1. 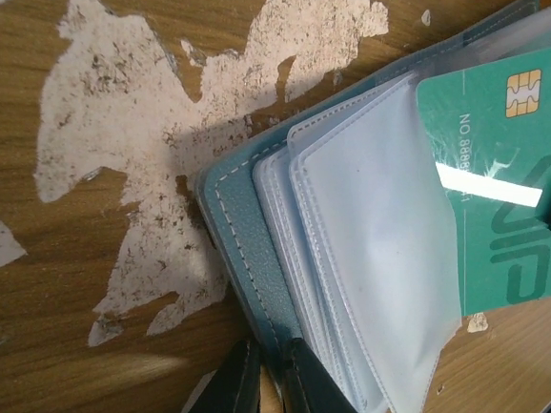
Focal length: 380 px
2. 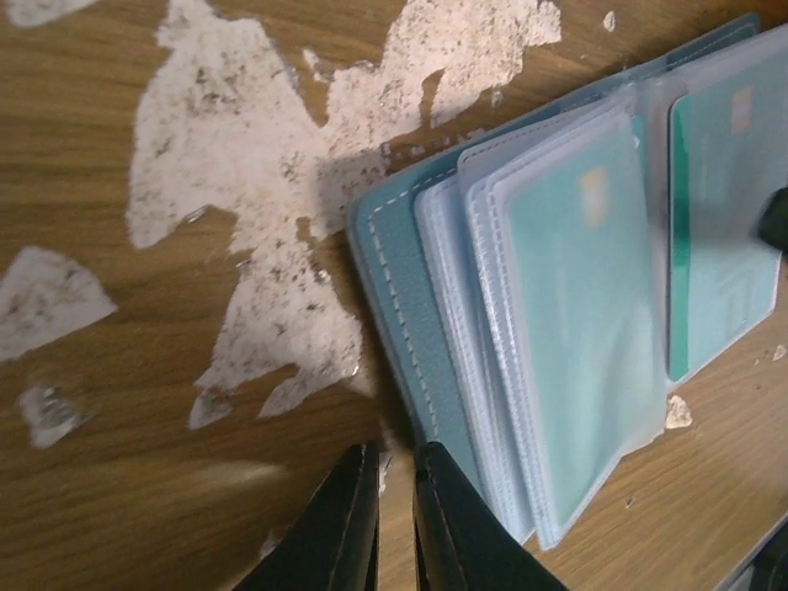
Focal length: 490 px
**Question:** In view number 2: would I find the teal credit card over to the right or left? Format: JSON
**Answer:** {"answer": "right"}

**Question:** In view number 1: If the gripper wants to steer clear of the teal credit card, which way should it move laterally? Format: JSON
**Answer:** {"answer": "left"}

